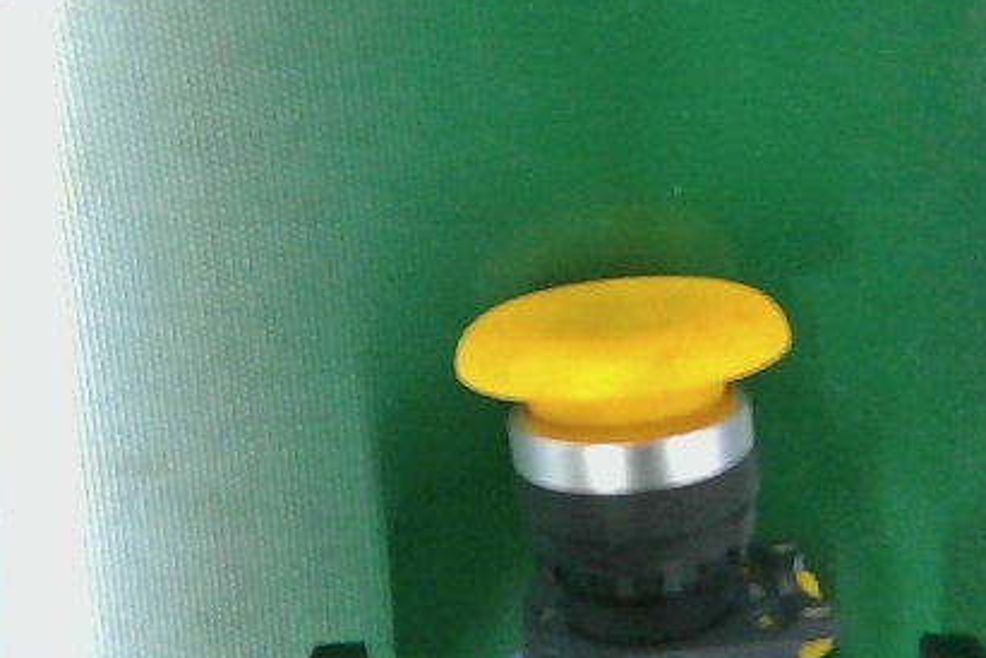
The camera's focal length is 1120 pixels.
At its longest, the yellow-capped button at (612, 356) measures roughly 4.3 cm.
